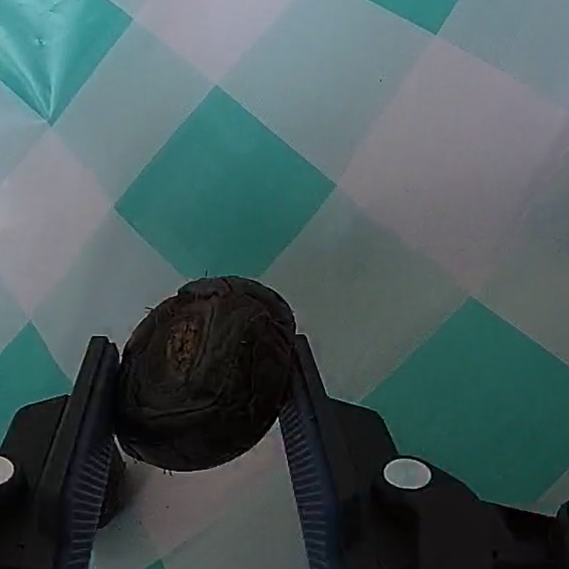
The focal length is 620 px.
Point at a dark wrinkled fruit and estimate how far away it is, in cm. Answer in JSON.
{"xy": [206, 369], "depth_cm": 10.0}
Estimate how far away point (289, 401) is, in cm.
10.0
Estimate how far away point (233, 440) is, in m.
0.099
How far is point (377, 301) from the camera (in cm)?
17.2
